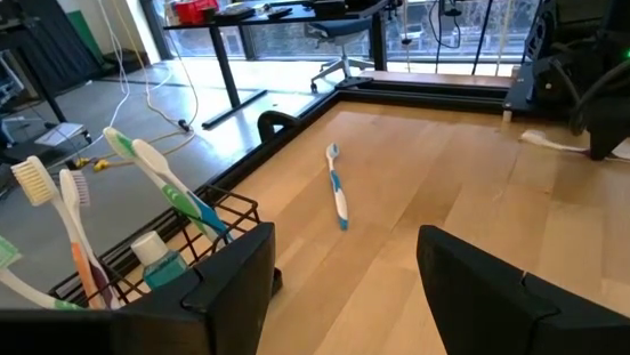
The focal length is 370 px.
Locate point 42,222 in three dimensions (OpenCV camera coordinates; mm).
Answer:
(-1609, 263, 2146)

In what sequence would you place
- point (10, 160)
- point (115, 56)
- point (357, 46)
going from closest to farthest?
point (10, 160)
point (357, 46)
point (115, 56)

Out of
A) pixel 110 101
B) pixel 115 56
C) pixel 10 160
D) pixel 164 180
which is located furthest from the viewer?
pixel 115 56

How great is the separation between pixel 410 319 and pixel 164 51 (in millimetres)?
5348

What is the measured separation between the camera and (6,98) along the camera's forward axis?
9.763 ft

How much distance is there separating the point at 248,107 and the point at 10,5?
1772 mm

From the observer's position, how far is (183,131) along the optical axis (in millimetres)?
2987

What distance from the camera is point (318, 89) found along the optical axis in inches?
130.38

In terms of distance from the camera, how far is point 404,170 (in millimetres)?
507

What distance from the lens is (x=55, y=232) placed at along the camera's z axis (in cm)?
203.3

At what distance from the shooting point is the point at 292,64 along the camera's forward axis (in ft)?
13.41

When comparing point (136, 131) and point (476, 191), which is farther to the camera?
point (136, 131)

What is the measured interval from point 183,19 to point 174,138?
88.8 cm

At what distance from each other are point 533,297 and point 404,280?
0.30m

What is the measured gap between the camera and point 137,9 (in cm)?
458.3

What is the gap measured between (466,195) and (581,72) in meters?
0.19

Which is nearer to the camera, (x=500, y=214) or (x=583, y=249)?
(x=583, y=249)

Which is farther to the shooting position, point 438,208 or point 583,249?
point 438,208

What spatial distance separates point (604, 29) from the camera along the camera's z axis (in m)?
0.39

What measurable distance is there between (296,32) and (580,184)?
12.365ft

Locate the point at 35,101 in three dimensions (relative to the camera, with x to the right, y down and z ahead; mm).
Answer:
(-2684, -735, 3482)

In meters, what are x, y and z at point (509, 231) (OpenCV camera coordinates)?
(0.202, 0.056, 0.384)

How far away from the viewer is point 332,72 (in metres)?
3.46
